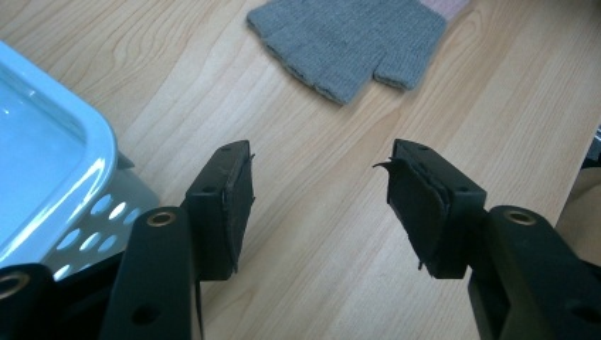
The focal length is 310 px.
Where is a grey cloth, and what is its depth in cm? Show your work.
Pixel: (343, 41)
Edges: (271, 51), (433, 51)
Apparent size = 433 − 271 = 162 px
Real size ≈ 11.0 cm
Distance = focal length × real size / apparent size = 310 × 11.0 / 162 = 21.0 cm
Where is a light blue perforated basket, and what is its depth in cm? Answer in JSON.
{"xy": [74, 196], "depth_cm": 8.2}
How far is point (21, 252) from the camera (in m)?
0.08
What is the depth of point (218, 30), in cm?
20.4
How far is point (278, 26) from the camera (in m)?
0.20
